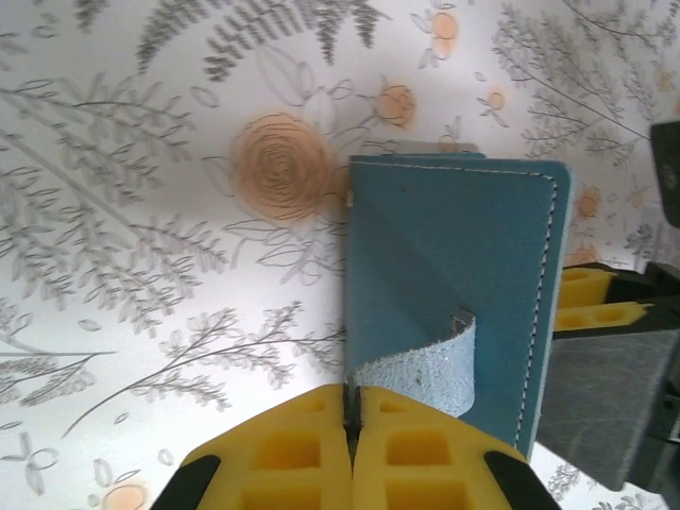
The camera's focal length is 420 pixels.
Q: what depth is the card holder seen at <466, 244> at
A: Approx. 0.110 m
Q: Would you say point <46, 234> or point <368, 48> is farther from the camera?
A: Point <368, 48>
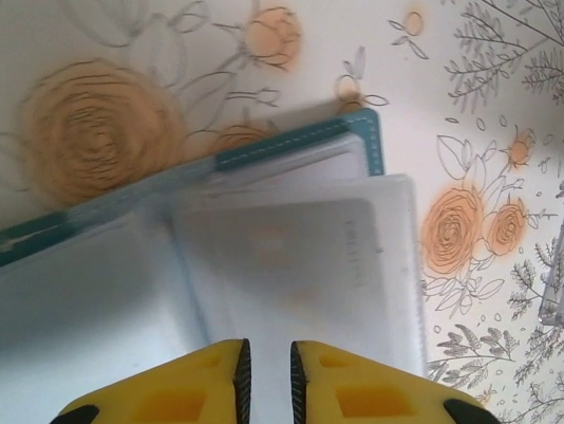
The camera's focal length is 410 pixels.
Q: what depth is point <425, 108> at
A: Approx. 0.159 m
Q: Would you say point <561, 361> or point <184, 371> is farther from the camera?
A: Point <561, 361>
